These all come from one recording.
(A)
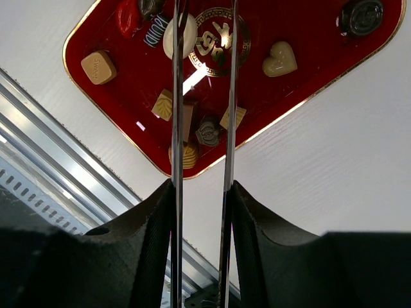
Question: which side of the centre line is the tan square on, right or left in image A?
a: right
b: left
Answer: b

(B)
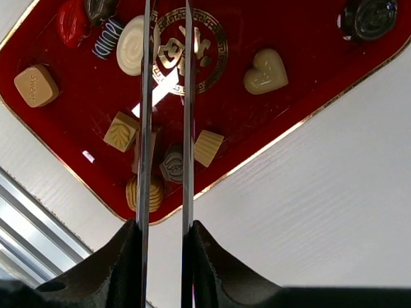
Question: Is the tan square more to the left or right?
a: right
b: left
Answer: b

